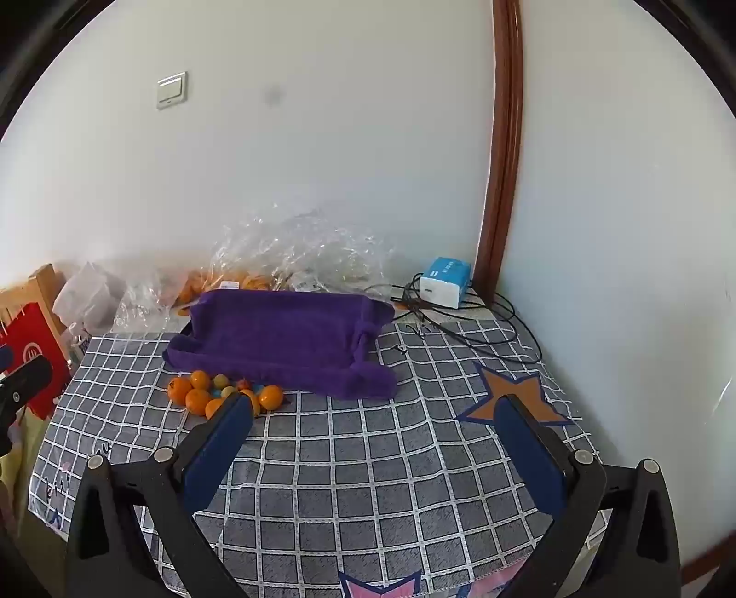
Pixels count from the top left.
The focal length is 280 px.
> Which has more distance from the camera: the surface at <586, 447> or the surface at <142, 229>?
Options: the surface at <586, 447> | the surface at <142, 229>
the surface at <142, 229>
> Depth reading at the surface at <520, 195>?
Options: 56.5 centimeters | 26.0 centimeters
56.5 centimeters
> Guess how far the surface at <205, 364> is from the lens.
Options: 37.9 centimeters | 20.7 centimeters
37.9 centimeters
> Please verify whether the lens is less than 50 centimeters from the surface at <238, 493>.
Options: Yes | No
Yes
> Please report the distance between the lens and the surface at <279, 510>.
Options: 23.7 centimeters | 50.1 centimeters
23.7 centimeters
> Say the depth of the surface at <185, 376>.
Options: 121.5 centimeters | 38.6 centimeters | 21.7 centimeters | 68.5 centimeters
38.6 centimeters
> How far is the surface at <185, 376> away from the surface at <205, 364>?
Options: 5.6 centimeters | 3.5 centimeters
5.6 centimeters
